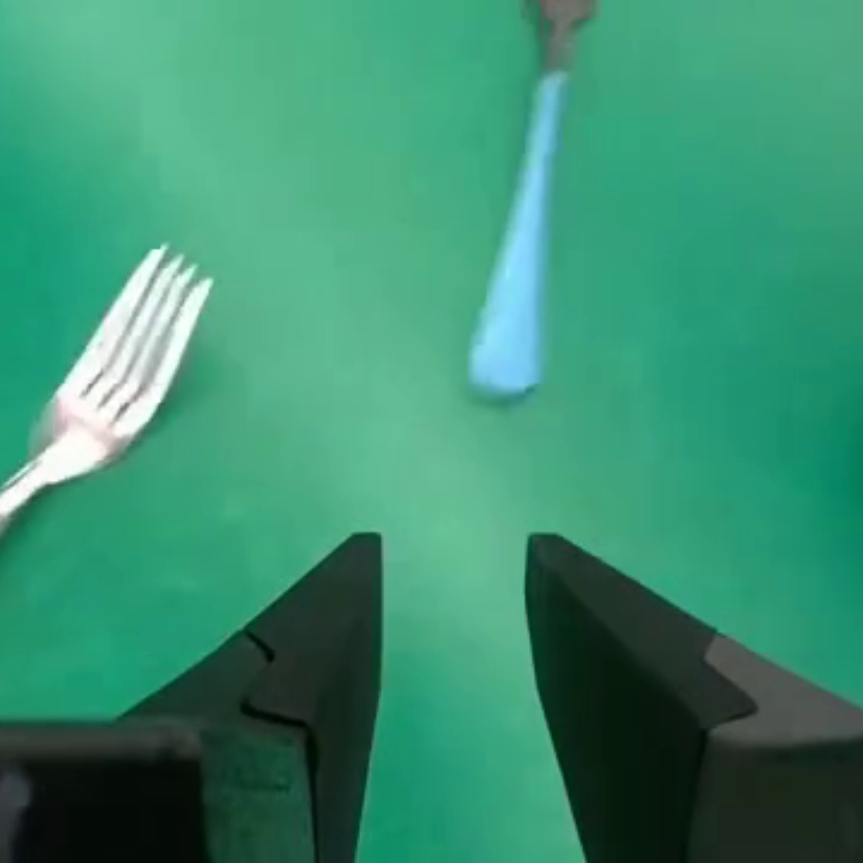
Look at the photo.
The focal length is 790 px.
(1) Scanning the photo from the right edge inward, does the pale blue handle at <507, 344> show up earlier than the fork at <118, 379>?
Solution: Yes.
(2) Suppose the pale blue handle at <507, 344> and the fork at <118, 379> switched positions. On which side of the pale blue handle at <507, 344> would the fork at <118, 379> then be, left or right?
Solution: Right.
